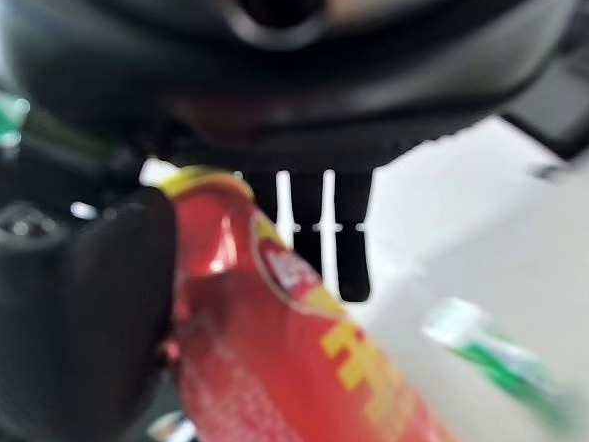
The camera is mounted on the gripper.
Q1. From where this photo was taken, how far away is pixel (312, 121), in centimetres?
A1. 5.7 cm

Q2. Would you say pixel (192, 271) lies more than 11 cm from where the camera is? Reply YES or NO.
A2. NO

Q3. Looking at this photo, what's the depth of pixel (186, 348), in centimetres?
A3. 7.2 cm

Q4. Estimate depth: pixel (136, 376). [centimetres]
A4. 6.4 cm

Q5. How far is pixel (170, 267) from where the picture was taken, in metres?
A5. 0.067 m

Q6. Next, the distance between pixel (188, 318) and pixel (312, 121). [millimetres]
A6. 54 mm

